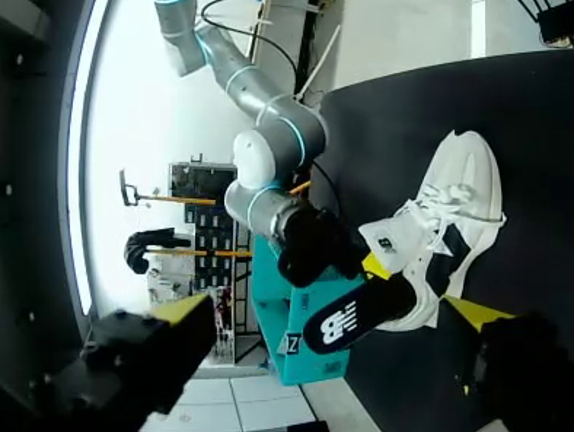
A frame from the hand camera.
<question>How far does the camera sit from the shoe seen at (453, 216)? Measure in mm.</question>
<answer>304 mm</answer>
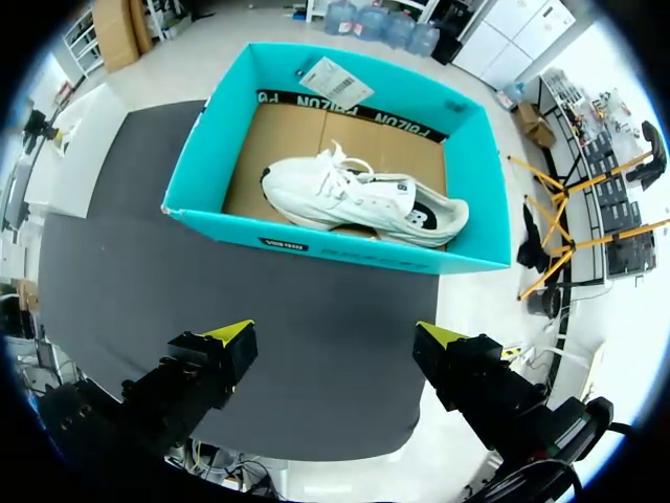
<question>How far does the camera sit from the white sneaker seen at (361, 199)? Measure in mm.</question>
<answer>251 mm</answer>
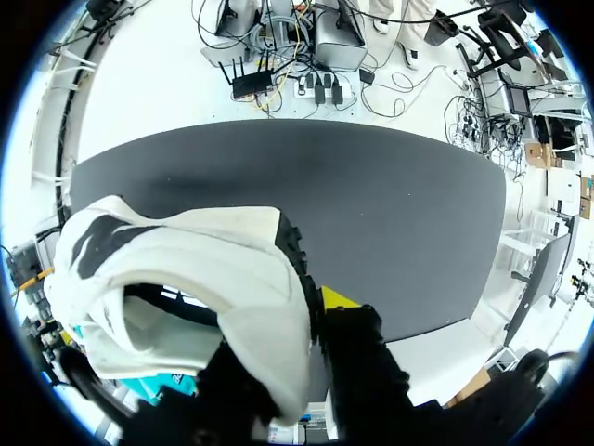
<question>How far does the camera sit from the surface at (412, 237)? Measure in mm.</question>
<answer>280 mm</answer>
